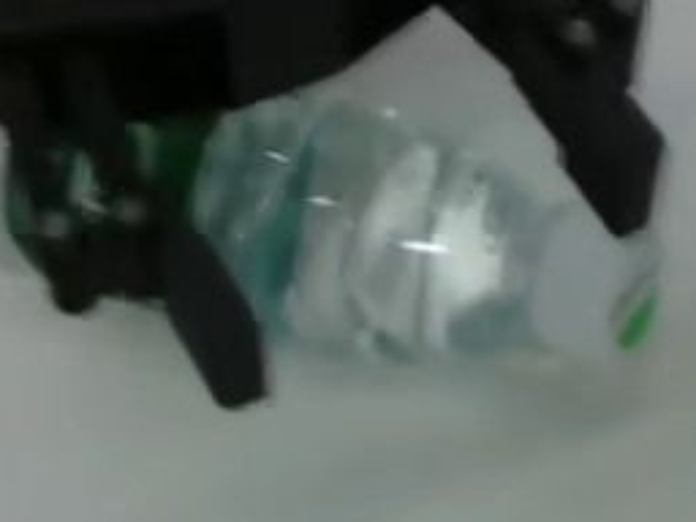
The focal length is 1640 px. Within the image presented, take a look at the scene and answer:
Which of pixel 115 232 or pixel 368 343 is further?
pixel 368 343

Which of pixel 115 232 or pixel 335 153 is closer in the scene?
pixel 115 232

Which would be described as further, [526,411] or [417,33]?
[417,33]

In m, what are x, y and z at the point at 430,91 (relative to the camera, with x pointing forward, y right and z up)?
(0.445, 0.022, 0.045)

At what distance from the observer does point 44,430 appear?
0.411 meters

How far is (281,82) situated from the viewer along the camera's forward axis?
0.273 m

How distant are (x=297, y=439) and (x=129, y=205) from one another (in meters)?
0.142

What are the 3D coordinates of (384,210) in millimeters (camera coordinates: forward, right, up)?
(359, 8, 11)

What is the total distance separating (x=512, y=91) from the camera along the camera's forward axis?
17.15 inches

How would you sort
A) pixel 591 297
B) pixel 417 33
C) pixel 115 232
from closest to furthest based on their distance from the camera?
pixel 115 232 < pixel 591 297 < pixel 417 33

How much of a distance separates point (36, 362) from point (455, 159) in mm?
127

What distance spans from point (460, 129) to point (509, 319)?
9.0cm

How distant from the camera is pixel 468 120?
0.434 m

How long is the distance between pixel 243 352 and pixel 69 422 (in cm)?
16.5

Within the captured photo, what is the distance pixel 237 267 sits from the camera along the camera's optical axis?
1.214 ft

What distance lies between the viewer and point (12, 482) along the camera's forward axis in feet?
1.325

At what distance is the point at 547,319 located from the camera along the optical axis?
0.349 metres

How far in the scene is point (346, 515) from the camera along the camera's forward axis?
0.368 metres

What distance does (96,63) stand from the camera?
0.860 ft

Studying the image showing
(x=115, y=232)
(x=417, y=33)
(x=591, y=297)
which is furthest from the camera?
(x=417, y=33)

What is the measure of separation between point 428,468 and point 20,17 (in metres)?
0.154

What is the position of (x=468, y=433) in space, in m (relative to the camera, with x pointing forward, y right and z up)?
(0.372, 0.027, -0.039)
